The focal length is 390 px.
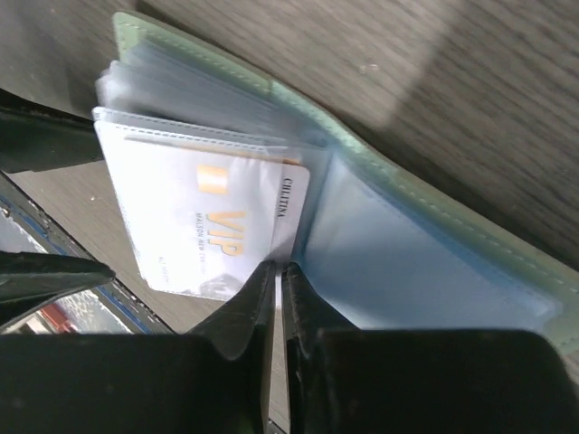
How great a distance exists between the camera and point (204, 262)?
147 mm

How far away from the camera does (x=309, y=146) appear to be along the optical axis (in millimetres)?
106

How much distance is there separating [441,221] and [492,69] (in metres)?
0.037

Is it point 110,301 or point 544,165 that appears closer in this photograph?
point 544,165

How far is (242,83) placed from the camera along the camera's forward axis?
114mm

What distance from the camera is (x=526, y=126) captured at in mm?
79

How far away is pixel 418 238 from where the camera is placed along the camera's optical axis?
0.336ft

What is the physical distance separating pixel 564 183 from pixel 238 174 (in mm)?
79

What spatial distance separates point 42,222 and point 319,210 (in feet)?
1.253

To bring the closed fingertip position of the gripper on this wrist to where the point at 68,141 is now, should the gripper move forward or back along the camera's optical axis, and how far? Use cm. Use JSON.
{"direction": "forward", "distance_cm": 2.3}

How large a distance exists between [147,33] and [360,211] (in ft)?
0.277

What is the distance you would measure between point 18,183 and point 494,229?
1.333ft

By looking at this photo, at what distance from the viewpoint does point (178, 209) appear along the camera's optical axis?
12.8 centimetres

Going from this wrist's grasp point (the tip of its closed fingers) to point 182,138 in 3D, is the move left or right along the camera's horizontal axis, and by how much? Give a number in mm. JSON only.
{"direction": "left", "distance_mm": 25}

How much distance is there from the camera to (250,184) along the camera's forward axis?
4.54 inches

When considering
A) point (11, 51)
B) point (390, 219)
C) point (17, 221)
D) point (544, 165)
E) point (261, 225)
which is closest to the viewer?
point (544, 165)

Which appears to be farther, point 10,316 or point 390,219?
point 10,316

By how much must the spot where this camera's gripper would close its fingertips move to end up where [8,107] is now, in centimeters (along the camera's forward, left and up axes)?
(0.7, 10.9, 6.4)

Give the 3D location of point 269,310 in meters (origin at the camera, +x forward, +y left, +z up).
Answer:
(0.107, 0.006, -0.026)

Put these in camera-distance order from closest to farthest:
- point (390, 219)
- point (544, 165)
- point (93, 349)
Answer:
1. point (93, 349)
2. point (544, 165)
3. point (390, 219)

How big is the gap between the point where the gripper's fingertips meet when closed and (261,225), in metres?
0.029

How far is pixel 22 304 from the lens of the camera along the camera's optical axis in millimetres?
161

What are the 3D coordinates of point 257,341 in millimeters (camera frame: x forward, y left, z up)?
(83, 7, -27)

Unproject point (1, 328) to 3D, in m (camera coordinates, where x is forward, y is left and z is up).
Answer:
(0.164, 0.123, -0.048)

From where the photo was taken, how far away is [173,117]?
11.3 cm

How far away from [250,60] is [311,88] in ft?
0.068

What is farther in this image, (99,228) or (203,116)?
(99,228)
